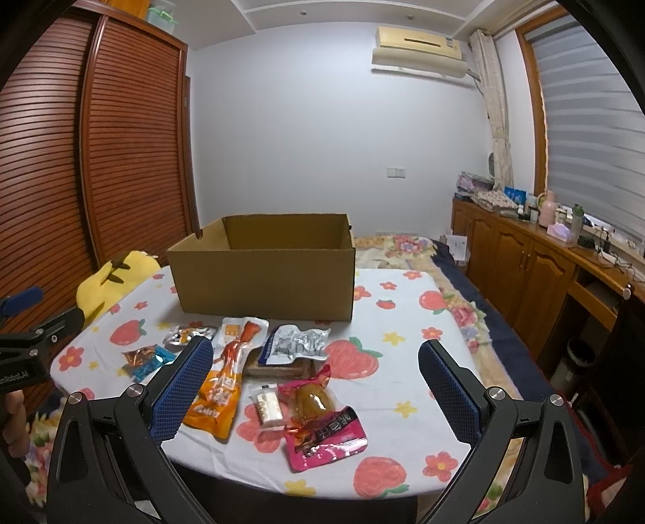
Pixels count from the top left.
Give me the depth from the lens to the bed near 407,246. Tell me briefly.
141.8 cm, roughly.
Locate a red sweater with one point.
I can't see the red sweater here.
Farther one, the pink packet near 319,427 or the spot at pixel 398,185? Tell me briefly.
Probably the spot at pixel 398,185.
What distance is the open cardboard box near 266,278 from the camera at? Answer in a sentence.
Its depth is about 35.9 cm.
